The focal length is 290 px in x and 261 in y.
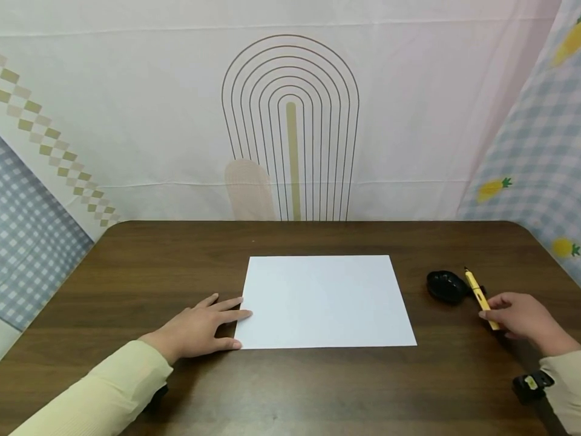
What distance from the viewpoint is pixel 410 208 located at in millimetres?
674

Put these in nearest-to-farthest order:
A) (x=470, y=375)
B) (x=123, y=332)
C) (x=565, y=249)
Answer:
(x=470, y=375), (x=123, y=332), (x=565, y=249)

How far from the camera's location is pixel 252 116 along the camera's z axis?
1.750 feet

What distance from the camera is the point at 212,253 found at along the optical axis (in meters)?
0.644

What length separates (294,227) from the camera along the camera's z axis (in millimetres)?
703

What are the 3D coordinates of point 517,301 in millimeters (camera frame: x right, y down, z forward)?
(345, 140, 413)

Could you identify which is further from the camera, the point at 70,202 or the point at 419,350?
the point at 70,202

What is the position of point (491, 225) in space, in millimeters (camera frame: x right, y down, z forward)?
(490, 21, 668)

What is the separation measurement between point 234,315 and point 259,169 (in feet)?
1.041

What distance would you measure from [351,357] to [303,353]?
76 mm

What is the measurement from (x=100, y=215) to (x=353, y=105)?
0.613 m

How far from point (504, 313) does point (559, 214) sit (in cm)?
38.0

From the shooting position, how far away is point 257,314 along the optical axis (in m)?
0.515

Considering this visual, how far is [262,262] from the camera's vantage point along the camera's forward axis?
2.006 ft

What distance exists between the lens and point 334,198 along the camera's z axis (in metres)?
0.665

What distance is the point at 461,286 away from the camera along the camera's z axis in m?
0.525

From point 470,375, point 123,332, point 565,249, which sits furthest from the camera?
point 565,249

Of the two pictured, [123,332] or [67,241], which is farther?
[67,241]

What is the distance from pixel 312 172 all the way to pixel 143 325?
1.462 ft

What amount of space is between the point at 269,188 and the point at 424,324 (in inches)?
16.77

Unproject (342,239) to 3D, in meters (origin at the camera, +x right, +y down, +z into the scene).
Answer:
(0.121, 0.054, 0.661)

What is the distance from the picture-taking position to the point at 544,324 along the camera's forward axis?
13.89 inches

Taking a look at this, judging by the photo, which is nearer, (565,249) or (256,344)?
(256,344)
